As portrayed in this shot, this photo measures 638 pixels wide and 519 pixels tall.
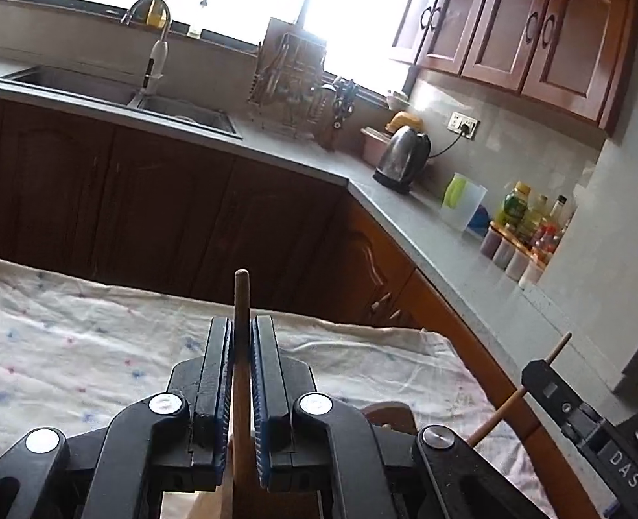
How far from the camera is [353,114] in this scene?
5.429ft

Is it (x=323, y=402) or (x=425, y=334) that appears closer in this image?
(x=323, y=402)

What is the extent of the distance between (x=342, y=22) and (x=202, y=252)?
1277mm

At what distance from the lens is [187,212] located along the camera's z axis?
44.81 inches

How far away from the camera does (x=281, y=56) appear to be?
52.19 inches

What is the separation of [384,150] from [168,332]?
128.0 centimetres

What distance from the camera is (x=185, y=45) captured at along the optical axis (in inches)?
52.57

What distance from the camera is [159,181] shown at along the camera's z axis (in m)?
1.061

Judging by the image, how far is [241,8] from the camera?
1.481 metres

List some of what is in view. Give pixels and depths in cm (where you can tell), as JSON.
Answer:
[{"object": "sink", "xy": [127, 99]}, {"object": "wooden chopstick", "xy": [242, 300]}, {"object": "grey counter", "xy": [295, 154], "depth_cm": 124.4}]

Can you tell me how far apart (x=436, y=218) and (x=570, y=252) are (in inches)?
19.98

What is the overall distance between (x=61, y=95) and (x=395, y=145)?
3.573 ft

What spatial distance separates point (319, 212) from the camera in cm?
126.0

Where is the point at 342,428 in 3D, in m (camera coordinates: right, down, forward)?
(0.006, 0.035, 0.078)

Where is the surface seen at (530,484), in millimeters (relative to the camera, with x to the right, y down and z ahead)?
(300, 301, 422)

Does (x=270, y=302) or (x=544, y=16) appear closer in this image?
(x=544, y=16)

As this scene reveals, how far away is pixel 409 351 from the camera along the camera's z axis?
1.915ft
